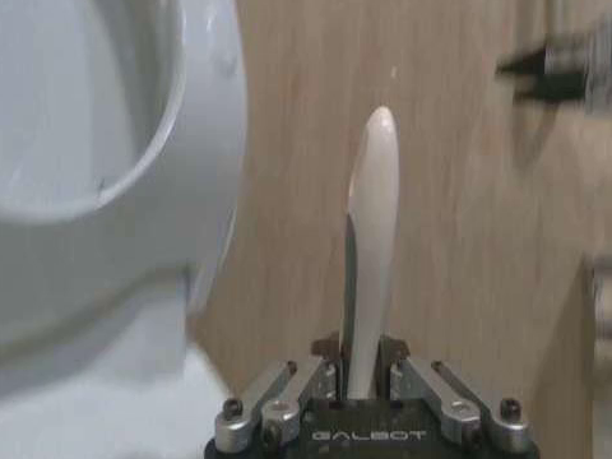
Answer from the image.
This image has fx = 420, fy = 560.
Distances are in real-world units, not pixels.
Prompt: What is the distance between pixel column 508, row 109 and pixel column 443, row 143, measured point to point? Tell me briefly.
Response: Around 10.2 cm.

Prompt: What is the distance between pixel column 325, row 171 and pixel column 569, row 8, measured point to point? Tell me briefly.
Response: Around 41.4 cm.

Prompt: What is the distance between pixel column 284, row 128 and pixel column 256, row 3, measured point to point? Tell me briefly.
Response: Around 19.1 cm.

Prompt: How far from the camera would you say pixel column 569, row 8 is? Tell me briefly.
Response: Pixel column 569, row 8 sits about 55.1 cm away.

